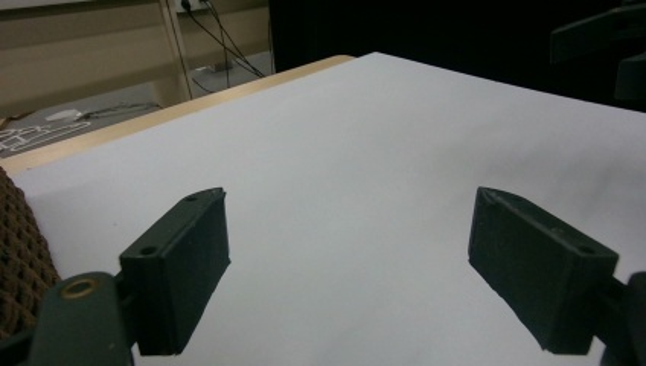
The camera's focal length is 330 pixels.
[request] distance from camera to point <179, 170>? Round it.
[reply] About 0.35 m
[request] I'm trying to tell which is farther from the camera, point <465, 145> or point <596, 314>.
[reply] Point <465, 145>
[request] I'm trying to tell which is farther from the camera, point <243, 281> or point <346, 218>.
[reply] Point <346, 218>
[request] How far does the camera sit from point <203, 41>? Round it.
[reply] About 1.57 m
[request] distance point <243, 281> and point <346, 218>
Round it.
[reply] About 0.10 m
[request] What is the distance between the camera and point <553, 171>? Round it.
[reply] About 0.34 m
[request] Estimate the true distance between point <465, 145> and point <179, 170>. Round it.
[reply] About 0.32 m
